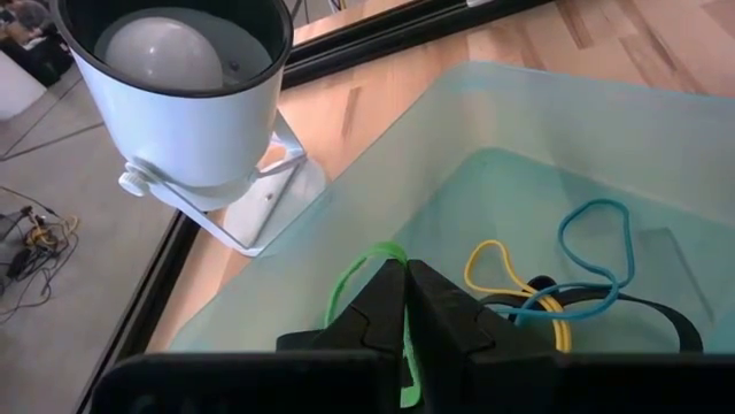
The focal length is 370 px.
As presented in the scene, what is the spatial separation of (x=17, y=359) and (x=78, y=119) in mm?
2582

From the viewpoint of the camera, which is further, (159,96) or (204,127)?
(204,127)

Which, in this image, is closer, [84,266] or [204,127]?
[204,127]

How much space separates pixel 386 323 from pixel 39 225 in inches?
119.45

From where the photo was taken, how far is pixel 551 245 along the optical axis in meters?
0.214

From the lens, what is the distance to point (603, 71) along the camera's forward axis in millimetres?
282

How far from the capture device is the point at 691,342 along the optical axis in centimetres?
15.2

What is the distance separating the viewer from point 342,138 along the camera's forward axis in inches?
14.06

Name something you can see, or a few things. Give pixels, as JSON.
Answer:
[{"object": "green band", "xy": [358, 274]}]

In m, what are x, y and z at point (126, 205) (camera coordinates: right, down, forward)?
(-1.414, -0.031, 2.137)

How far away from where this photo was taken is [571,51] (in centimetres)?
31.1

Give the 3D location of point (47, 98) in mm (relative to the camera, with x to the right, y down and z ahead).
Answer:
(-3722, -1292, 4236)

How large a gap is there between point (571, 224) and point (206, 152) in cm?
21.7

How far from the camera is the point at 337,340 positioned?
6.1cm

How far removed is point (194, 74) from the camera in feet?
0.649

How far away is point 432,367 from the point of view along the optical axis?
0.250 ft

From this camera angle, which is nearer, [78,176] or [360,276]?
[360,276]

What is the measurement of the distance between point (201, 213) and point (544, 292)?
0.721 ft
